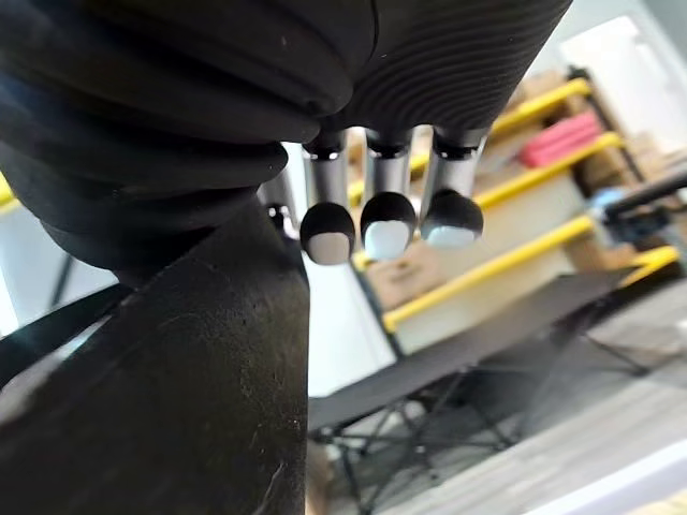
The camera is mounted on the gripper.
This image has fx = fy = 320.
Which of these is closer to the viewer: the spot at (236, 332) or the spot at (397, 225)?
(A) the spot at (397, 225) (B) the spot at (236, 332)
B
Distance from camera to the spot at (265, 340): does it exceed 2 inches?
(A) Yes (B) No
A
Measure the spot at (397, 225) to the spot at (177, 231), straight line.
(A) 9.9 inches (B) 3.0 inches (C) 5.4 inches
B
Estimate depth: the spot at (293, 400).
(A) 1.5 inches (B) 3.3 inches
B
